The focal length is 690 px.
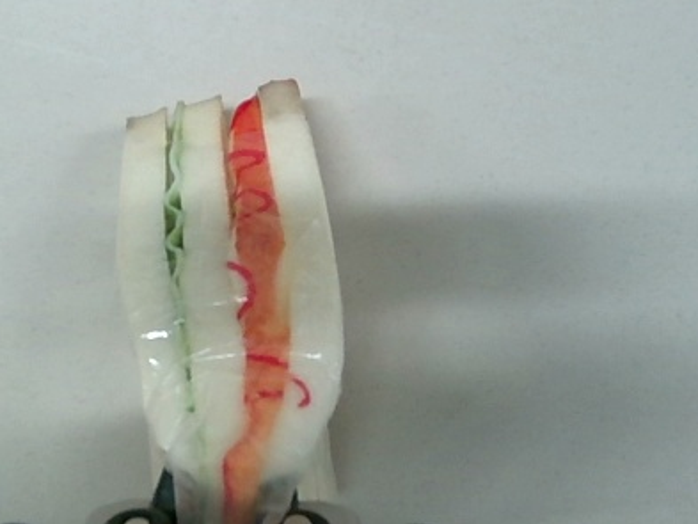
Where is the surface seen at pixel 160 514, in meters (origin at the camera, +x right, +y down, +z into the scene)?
(-0.034, 0.045, 0.120)

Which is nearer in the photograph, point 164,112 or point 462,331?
point 164,112

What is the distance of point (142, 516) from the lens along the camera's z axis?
11.8 centimetres

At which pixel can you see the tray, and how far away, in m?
(569, 169), 0.218 m

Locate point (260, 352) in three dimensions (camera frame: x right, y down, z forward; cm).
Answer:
(-1.8, 1.8, 13.7)

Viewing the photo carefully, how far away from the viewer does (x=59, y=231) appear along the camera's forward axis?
8.04 inches

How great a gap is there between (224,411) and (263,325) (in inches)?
0.77

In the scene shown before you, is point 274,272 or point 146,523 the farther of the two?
point 274,272

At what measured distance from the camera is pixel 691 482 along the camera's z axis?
24.8 cm

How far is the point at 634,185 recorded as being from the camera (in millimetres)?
221

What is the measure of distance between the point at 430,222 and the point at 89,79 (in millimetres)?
111

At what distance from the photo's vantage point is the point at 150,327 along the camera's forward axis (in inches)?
5.45

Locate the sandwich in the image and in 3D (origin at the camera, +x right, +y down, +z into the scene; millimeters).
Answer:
(233, 297), at (-24, 7, 143)

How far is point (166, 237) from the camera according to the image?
0.491ft

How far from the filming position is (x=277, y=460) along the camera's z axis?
127 mm

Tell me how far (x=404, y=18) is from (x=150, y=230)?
0.102 metres

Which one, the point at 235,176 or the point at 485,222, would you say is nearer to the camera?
the point at 235,176

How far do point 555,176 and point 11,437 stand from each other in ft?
0.633

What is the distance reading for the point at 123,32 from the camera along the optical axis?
19.4 cm
